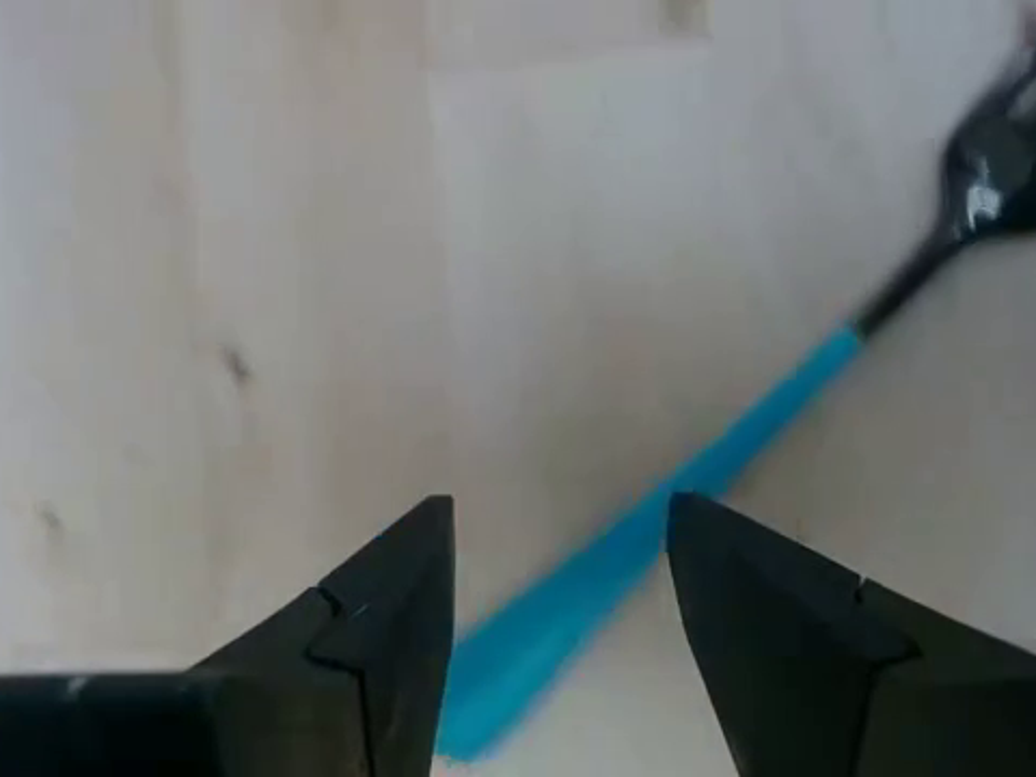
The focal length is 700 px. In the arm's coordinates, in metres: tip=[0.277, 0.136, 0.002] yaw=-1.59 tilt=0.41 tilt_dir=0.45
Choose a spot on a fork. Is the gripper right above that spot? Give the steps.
Fork: pixel (810, 389)
Spot straight below the gripper: (563, 508)
Error right in the picture ≈ 0.040 m
Error up in the picture ≈ 0.021 m
Picture right, in the arm's axes = (cos(yaw), sin(yaw)) = (cos(-1.59), sin(-1.59)) = (-0.019, -1.000)
Picture up, in the arm's axes = (-sin(yaw), cos(yaw)) = (1.000, -0.019)
Move = error right × picture right + error up × picture up = 0.040 × (-0.019, -1.000) + 0.021 × (1.000, -0.019) = (0.020, -0.040) m
Goal = tip + move = (0.277, 0.136) + (0.020, -0.040) = (0.297, 0.096) m
Length of the move = √(0.020² + (-0.040)²) = 0.045 m
Lined up (within 0.02 m)? 0.045 ≥ 0.02, so no
